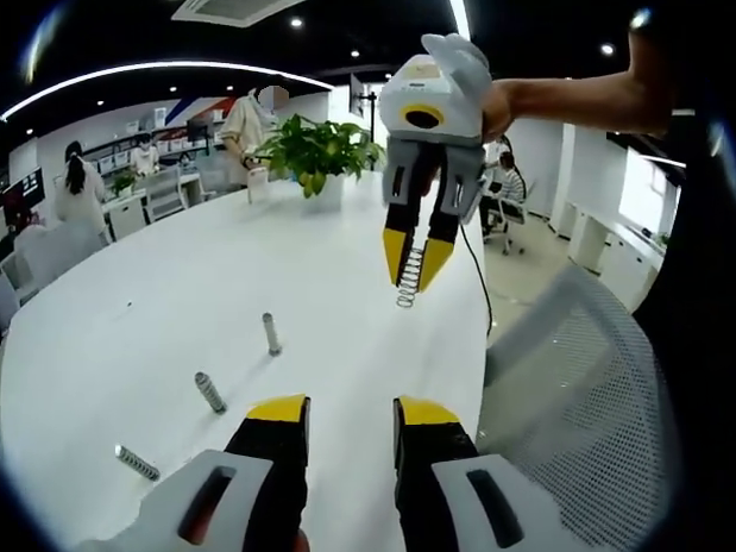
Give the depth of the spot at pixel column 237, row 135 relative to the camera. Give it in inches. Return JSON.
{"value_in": 48.0}
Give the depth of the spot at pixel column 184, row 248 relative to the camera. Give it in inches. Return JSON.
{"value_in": 21.5}
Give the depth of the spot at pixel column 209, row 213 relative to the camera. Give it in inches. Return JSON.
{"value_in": 32.8}
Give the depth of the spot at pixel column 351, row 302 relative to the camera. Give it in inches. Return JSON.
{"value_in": 15.4}
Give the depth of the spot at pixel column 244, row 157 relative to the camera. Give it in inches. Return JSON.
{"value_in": 48.9}
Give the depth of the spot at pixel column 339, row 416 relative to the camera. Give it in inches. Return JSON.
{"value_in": 8.7}
